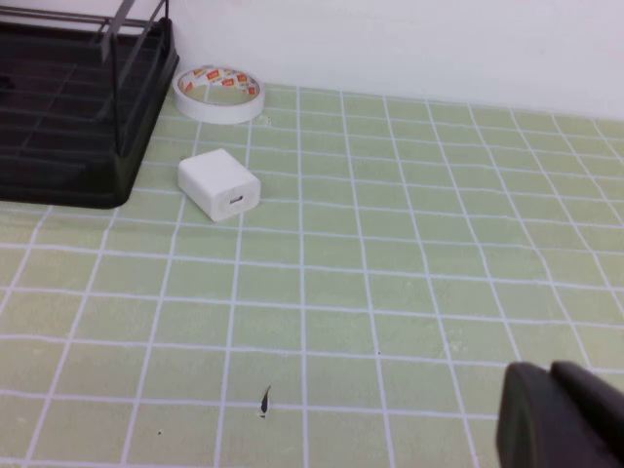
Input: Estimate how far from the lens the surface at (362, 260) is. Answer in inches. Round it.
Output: 18 in, roughly.
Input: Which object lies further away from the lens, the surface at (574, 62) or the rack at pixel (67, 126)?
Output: The more distant is the surface at (574, 62).
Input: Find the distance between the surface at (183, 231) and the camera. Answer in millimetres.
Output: Maybe 456 mm.
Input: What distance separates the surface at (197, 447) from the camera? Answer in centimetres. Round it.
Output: Close to 33 cm.
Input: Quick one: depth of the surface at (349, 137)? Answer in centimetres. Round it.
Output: I'd estimate 59 cm.
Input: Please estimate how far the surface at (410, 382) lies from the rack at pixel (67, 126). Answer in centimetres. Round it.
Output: 34 cm
